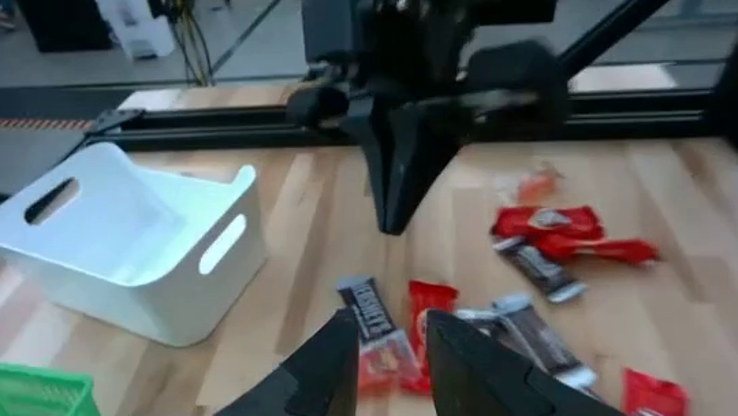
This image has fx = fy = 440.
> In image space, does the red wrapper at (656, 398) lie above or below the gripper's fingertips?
The red wrapper at (656, 398) appears below the gripper's fingertips in the picture.
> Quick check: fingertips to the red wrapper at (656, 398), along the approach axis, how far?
That'd be 11.1 centimeters.
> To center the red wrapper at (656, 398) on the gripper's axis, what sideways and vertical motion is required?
Move the gripper 16.4 centimeters to the right and 11.0 centimeters down.
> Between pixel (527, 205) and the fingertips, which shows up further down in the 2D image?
In the 2D image, the fingertips appear further down.
